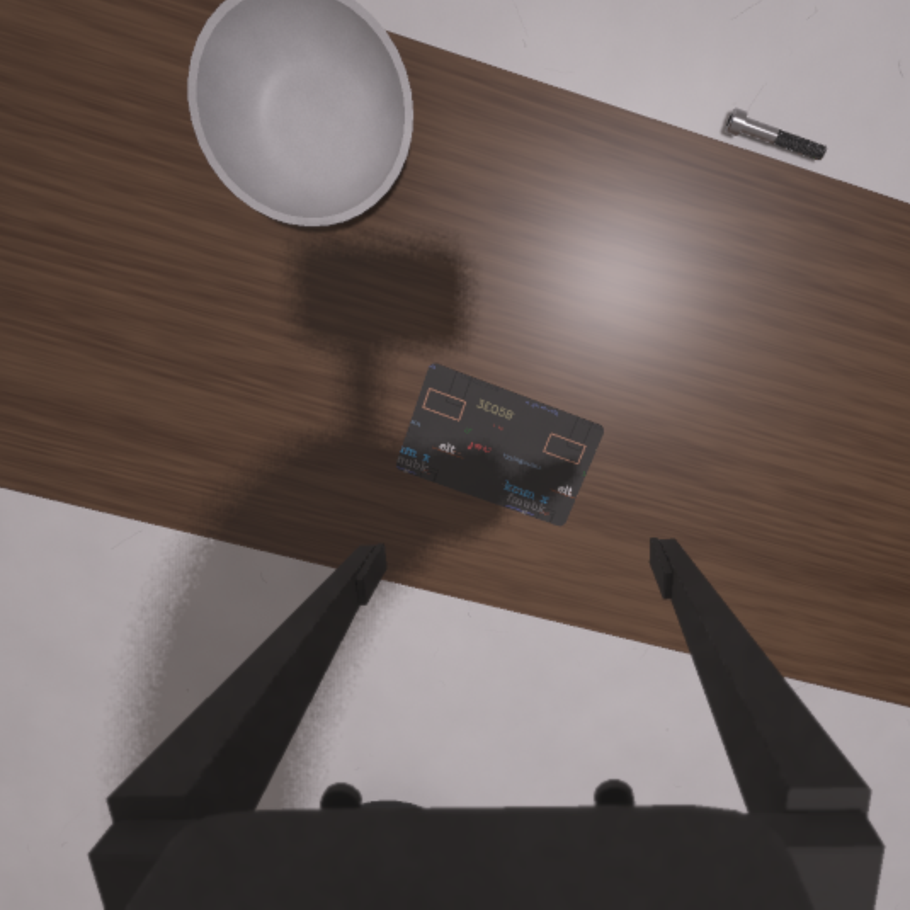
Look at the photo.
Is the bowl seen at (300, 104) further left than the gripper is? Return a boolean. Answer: True
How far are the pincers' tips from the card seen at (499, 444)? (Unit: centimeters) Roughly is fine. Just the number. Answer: 11
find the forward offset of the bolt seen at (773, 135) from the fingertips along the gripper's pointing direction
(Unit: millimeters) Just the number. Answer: 107
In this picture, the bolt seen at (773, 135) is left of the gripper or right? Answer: right
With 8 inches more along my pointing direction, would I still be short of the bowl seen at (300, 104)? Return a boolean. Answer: False
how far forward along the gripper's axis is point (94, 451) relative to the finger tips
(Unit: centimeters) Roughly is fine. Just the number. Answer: 10
